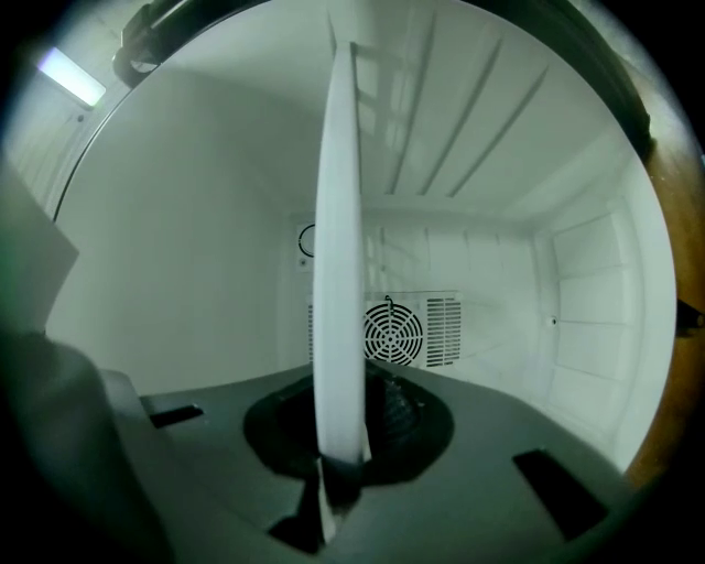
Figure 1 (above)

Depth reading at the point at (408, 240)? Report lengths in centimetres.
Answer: 20.7 cm or so.
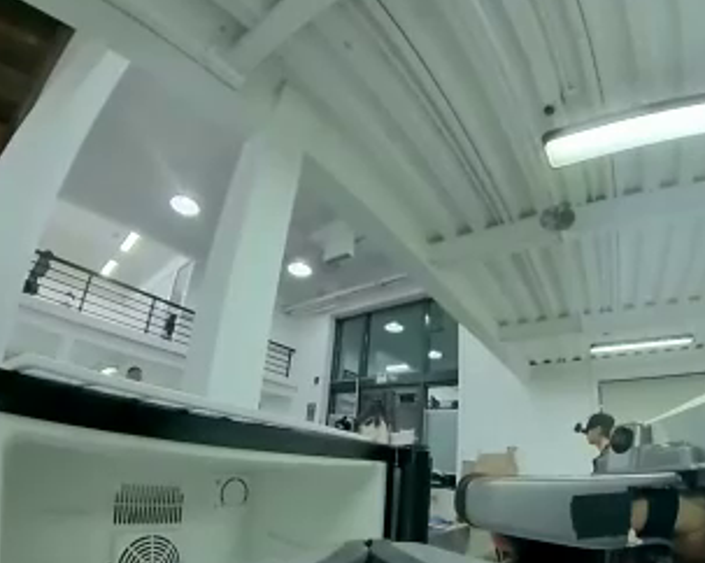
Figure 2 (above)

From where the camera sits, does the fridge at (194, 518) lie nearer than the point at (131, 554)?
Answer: nope
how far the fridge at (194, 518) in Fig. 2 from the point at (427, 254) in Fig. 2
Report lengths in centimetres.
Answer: Around 262.1 cm.
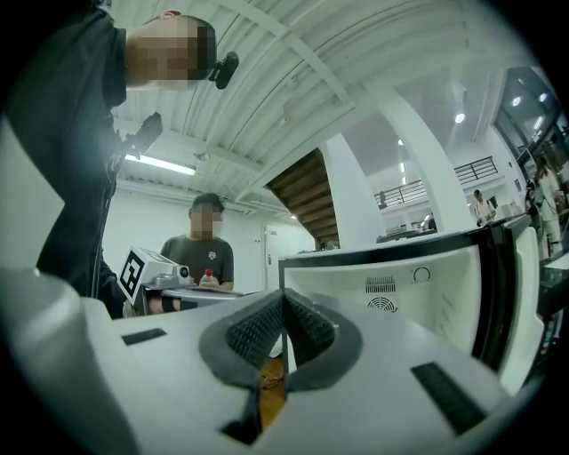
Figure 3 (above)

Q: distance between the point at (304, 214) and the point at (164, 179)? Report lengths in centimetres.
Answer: 323.8 cm or so.
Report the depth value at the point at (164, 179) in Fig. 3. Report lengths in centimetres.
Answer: 221.5 cm.
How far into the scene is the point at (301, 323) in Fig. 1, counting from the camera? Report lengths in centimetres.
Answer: Looks like 20.2 cm.
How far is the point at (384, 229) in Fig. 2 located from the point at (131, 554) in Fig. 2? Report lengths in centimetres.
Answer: Approximately 228.7 cm.
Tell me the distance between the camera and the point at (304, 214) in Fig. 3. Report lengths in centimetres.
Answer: I'd say 308.8 cm.
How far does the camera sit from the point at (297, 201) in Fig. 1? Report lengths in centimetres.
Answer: The point at (297, 201) in Fig. 1 sits about 20.4 cm away.
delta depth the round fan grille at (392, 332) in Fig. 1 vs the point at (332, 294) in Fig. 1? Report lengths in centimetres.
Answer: 13.2 cm farther.
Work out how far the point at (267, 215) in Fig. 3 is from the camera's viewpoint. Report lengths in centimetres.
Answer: 417.7 cm.
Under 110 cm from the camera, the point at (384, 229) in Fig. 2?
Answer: nope
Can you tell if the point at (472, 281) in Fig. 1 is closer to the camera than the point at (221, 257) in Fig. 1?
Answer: nope
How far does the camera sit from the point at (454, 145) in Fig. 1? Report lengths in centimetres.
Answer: Estimated at 11.0 cm.
